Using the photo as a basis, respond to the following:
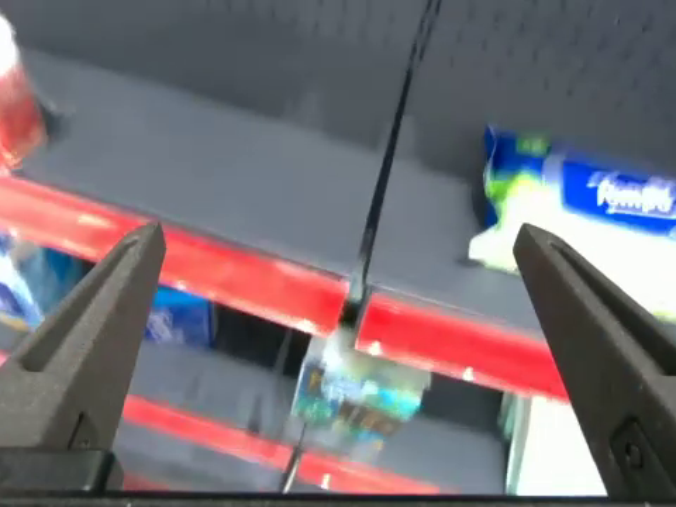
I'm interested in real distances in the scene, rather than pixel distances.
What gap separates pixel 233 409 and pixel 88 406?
0.651 m

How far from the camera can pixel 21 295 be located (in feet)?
1.927

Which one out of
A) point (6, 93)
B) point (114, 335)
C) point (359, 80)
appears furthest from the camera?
point (359, 80)

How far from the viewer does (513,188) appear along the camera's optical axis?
1.080 ft

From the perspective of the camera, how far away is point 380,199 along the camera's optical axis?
375 mm

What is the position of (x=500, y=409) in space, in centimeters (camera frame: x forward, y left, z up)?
(76.8, -26.1, -25.2)

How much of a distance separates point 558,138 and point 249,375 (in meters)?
0.530

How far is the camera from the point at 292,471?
69.2cm

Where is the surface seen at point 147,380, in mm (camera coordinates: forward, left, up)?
(675, 290, -193)

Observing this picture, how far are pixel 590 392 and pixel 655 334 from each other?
0.054 feet

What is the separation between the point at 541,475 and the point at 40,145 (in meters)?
0.702

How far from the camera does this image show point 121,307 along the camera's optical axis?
0.305 ft

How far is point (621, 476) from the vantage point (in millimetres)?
85

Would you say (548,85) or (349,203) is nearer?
(349,203)

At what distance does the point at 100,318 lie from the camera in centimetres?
8.5

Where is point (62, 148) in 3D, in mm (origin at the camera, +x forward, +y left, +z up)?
(335, 211, 81)

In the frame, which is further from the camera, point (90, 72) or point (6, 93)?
point (90, 72)

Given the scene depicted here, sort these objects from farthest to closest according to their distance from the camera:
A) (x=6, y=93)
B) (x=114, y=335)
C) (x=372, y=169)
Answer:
(x=372, y=169), (x=6, y=93), (x=114, y=335)

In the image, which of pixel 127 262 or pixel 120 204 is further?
pixel 120 204

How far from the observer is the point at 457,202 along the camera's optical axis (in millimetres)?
376

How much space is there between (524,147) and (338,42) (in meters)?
0.248

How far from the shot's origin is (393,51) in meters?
0.498

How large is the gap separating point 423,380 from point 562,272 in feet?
1.457
